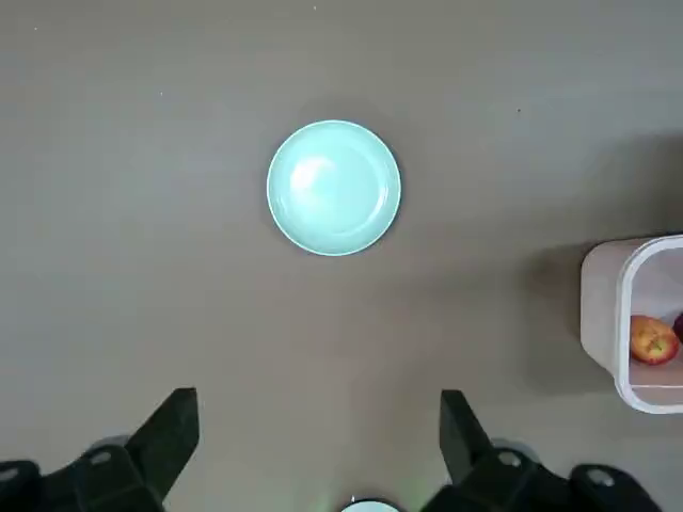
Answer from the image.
Q: Is the plate @ x=333, y=186's width bigger than 300 mm?
A: no
